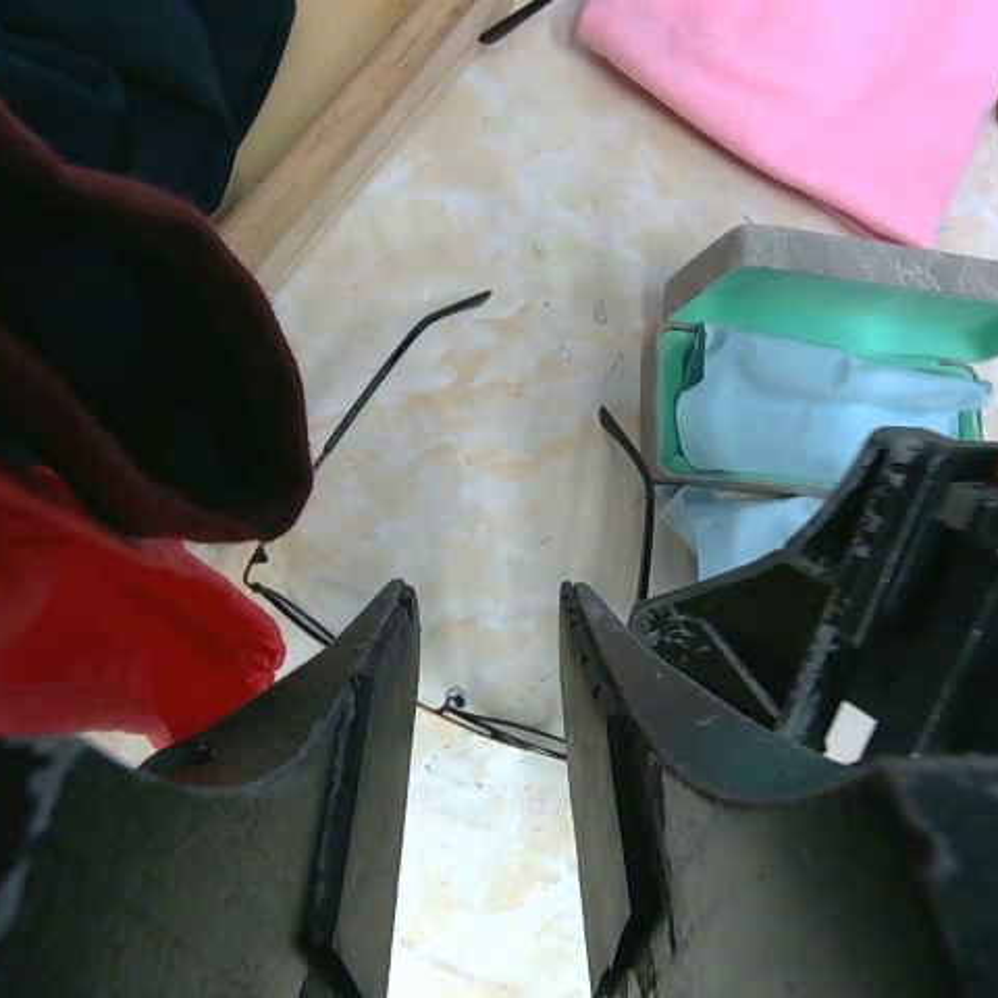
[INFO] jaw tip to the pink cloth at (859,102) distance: 34.8 centimeters.
